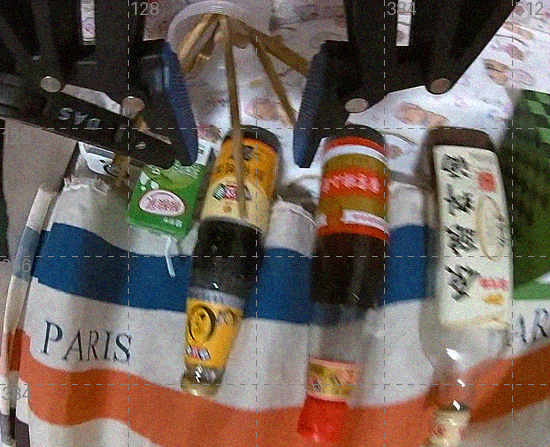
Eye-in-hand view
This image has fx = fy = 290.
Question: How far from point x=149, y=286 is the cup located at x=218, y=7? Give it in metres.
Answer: approx. 0.291 m

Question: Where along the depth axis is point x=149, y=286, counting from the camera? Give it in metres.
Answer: approx. 0.299 m

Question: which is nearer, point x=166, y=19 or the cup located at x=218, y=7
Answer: the cup located at x=218, y=7

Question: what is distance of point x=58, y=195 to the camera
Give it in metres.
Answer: approx. 0.305 m

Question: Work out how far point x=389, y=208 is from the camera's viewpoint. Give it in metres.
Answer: approx. 0.239 m

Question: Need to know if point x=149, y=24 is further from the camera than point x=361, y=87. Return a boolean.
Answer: true

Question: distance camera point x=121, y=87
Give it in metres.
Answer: approx. 0.066 m

